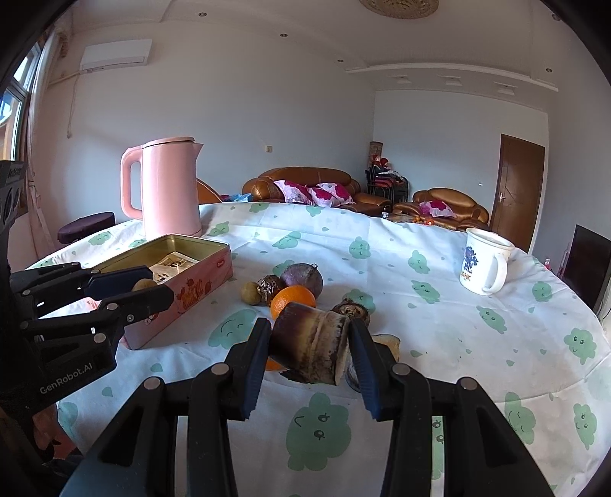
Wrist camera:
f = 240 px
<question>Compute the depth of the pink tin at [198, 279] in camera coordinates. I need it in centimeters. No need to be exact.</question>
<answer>27</answer>
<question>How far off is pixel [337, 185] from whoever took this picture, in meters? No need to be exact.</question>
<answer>3.19</answer>
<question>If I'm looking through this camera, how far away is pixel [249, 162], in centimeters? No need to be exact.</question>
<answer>271</answer>
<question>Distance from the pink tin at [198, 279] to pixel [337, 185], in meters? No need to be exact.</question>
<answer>3.19</answer>
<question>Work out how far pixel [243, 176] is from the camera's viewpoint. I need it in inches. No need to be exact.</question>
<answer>107</answer>
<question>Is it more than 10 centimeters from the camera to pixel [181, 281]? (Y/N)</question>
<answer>Y.</answer>
